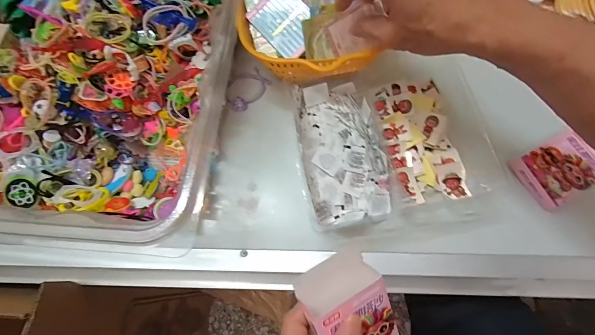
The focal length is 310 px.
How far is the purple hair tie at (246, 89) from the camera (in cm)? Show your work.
Edge pixels: (229, 108), (266, 77)
Physical size ≈ 6.6 cm
Size in pixels = √((266 - 229)² + (108 - 77)²) = 48 px
Distance from the camera = focal length × physical size / size in pixels = 310 × 6.6 / 48 = 42.6 cm
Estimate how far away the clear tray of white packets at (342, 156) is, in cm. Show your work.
Edge pixels: (324, 82), (350, 224)
Physical size ≈ 17.0 cm
Size in pixels = √((350 - 324)² + (224 - 82)²) = 144 px
Distance from the camera = focal length × physical size / size in pixels = 310 × 17.0 / 144 = 36.6 cm
